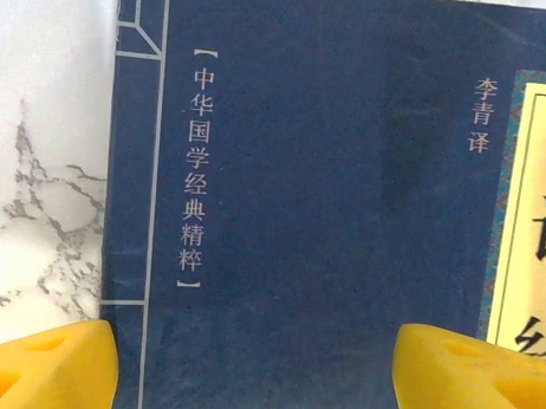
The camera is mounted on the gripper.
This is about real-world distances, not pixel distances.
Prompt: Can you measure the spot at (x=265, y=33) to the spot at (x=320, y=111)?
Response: 0.7 inches

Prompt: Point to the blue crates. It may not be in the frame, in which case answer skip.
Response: skip

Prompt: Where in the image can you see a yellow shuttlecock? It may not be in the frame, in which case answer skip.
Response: skip

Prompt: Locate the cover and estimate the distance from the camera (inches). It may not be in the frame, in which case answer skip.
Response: (x=323, y=216), 3.6 inches

